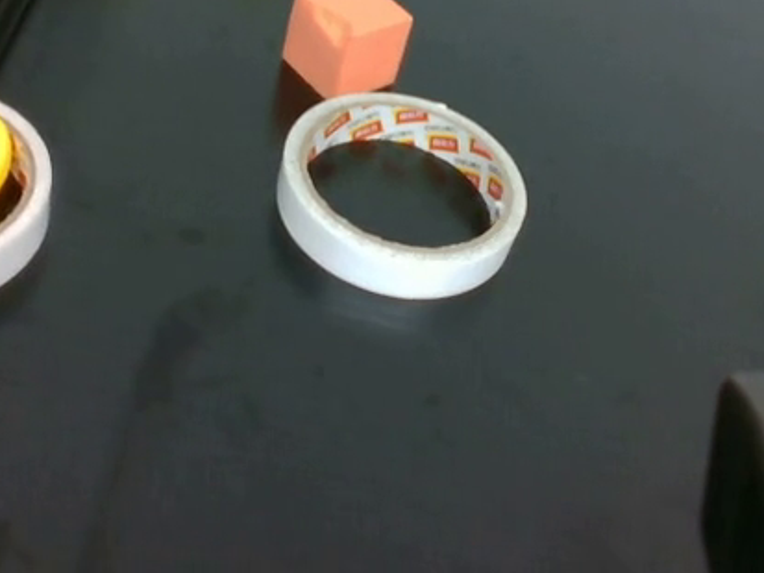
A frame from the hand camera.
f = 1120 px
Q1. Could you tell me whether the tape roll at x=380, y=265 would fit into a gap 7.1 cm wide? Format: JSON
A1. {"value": false}

